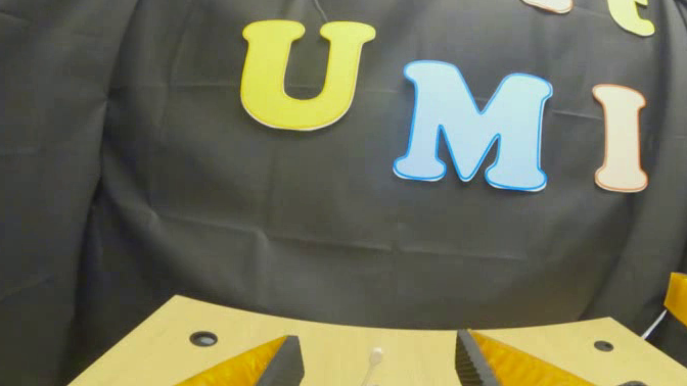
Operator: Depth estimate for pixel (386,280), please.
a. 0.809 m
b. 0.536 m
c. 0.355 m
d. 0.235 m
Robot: a.
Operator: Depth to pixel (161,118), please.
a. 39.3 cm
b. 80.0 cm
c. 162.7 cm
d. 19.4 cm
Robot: b.
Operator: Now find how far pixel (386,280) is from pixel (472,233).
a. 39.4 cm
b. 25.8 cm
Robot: b.
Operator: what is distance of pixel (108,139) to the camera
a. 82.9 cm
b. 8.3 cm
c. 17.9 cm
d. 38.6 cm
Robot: a.
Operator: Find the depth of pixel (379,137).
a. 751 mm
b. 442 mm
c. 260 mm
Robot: a.
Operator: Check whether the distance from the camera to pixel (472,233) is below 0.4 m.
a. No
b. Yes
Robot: a.
